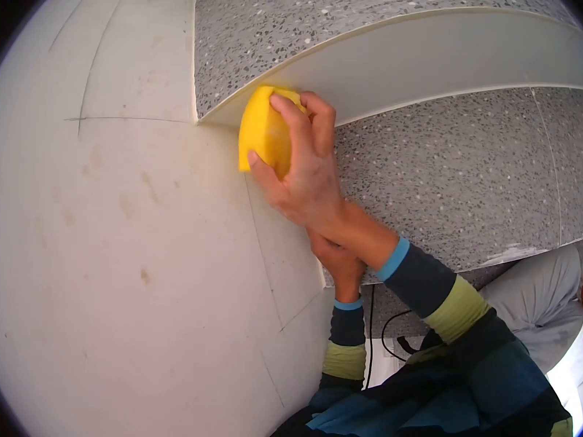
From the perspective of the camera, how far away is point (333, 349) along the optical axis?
1.112 ft

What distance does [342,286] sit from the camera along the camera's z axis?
332 mm

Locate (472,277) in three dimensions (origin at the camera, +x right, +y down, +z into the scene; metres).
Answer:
(0.464, 0.146, 0.419)

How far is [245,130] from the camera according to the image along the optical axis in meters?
0.215

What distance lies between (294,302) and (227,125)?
0.266 metres

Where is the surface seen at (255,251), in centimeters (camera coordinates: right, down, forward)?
(-4.6, 4.1, 27.8)

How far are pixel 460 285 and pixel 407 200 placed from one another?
6.08 inches

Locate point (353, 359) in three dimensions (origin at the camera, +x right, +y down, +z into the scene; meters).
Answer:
(0.106, 0.246, 0.323)

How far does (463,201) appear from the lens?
0.258 meters

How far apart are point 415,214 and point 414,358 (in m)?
0.310

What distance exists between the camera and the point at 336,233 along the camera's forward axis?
23.4 cm

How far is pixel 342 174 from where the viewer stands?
355mm

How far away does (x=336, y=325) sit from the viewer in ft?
1.173

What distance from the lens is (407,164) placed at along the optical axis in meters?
0.296

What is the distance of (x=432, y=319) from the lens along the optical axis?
214mm
